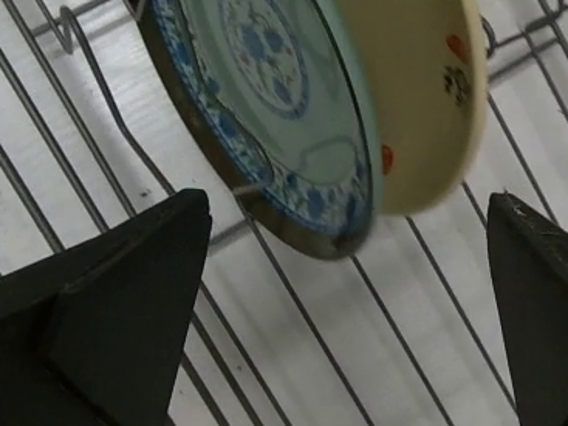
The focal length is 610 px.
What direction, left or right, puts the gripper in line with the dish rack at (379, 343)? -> Right
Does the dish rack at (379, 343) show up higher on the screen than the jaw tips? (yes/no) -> No
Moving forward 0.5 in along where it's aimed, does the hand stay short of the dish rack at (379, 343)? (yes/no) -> Yes
